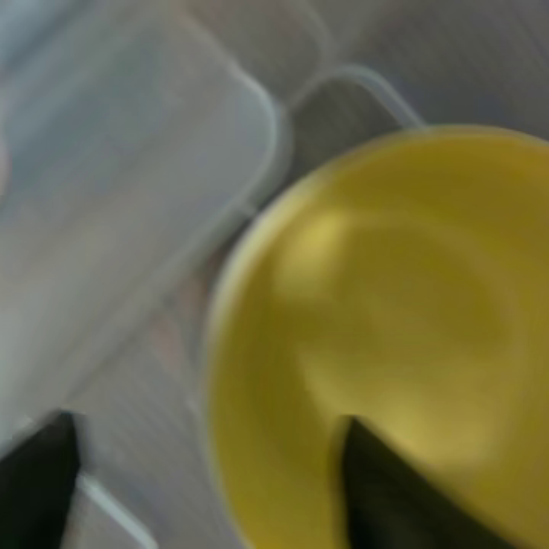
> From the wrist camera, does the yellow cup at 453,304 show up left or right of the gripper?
Right.
